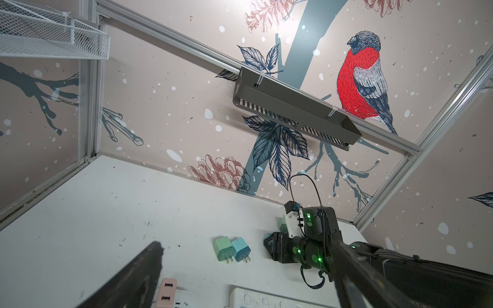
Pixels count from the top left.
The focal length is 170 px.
**Image-space vertical direction needed to move the white power strip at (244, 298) onto the plug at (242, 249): up or down?**
up

**Hey, if I nudge the gripper 17 centimeters forward, are the fingertips going to end up short of the plug? Reply YES or NO.**
YES

